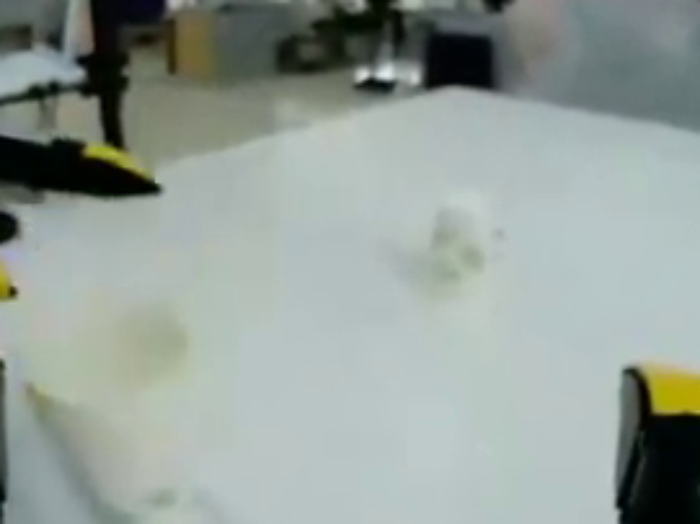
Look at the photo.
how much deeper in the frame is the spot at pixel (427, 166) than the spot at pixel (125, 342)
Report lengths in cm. roughly 52.8 cm
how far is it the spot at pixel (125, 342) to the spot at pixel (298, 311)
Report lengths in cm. roughly 21.9 cm
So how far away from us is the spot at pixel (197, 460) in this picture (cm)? roughly 29.4 cm
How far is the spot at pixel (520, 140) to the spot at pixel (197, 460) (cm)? roughly 75.0 cm
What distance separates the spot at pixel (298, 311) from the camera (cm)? roughly 43.9 cm
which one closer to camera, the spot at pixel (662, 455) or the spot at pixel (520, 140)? the spot at pixel (662, 455)
